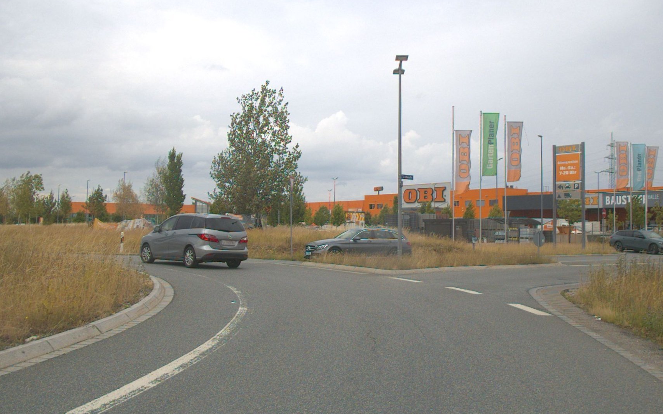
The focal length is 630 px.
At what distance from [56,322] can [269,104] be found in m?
40.1

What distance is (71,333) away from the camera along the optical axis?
289 inches

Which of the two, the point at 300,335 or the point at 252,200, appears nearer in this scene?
the point at 300,335

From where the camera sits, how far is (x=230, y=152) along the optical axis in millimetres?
45449

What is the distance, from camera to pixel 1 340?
6.61 meters

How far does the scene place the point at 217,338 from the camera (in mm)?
7791

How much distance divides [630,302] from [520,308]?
5.99 ft

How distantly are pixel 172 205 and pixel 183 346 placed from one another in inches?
1747

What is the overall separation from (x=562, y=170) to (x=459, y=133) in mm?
7911

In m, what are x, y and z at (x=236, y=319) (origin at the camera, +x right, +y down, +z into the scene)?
(-1.42, 1.58, 9.30)

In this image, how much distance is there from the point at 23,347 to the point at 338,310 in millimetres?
5193

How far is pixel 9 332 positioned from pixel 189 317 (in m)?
2.98

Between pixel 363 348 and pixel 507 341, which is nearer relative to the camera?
pixel 363 348

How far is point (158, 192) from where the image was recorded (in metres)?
57.4

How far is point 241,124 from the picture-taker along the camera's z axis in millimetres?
44442

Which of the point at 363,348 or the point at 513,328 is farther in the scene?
the point at 513,328

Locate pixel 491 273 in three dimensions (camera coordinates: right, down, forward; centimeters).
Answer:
(532, 212, 2095)

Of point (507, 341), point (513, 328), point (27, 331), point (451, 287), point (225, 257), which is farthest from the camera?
point (225, 257)

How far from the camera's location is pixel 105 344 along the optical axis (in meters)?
7.22

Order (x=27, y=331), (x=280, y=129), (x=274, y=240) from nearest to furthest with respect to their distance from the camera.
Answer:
(x=27, y=331) → (x=274, y=240) → (x=280, y=129)

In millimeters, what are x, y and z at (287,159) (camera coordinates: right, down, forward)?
(-3261, -3336, 45682)

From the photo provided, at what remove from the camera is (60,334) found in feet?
23.7

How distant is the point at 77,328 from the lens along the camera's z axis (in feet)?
25.0
